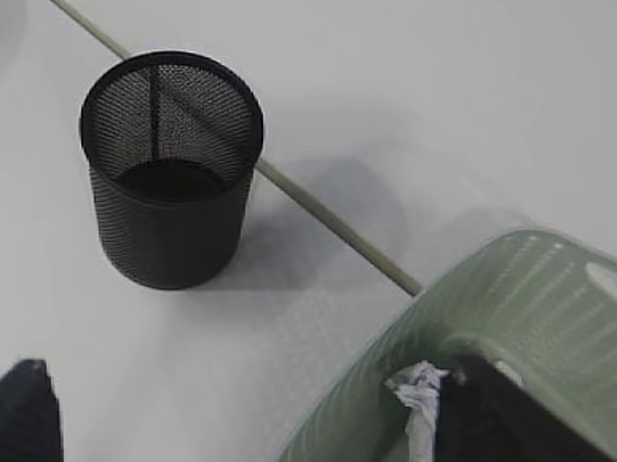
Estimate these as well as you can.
the green basket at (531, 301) forward separation from the gripper tips along the approach axis (centimetres) = 24.0
the green basket lateral side vs the fingertips = right
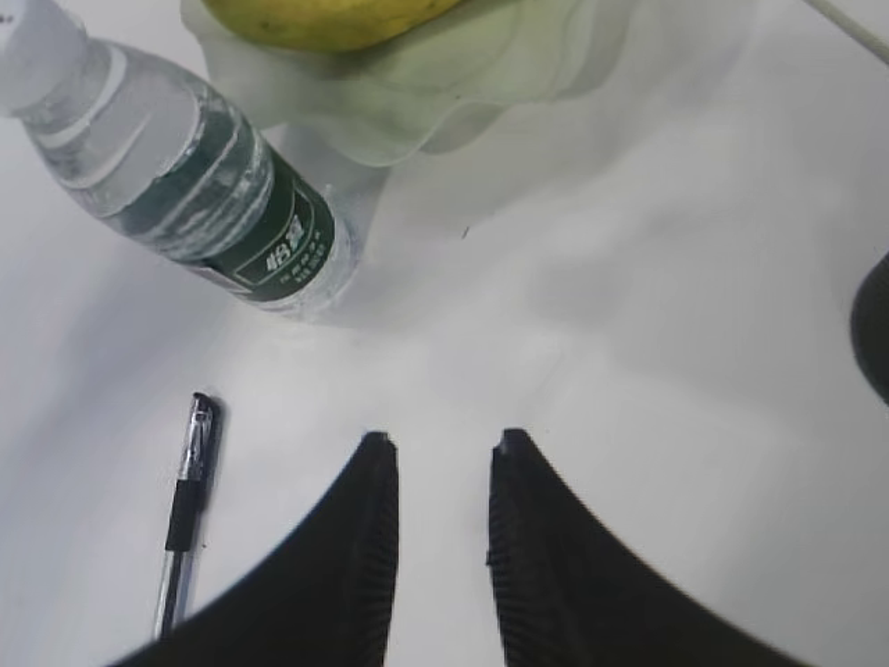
the pen forward separation from the gripper tips along the approach axis (centimetres) = 14.4
the pen lateral side vs the fingertips = left
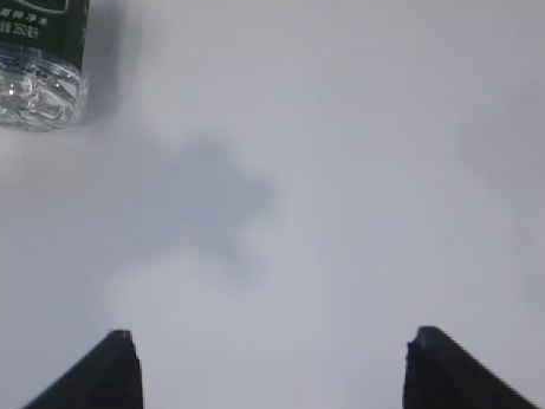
the bottle forward separation from the gripper tips along the approach axis (centimetres) = 19.0
the bottle lateral side vs the fingertips = left
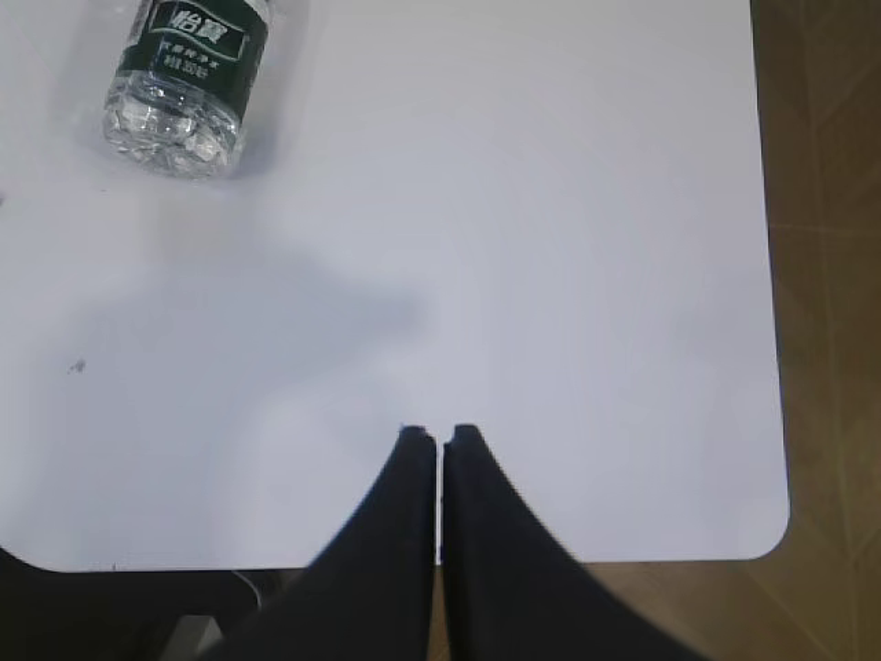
the bottle forward separation from the gripper tips along the approach axis (centimetres) = 23.2
the bottle lateral side vs the fingertips = left
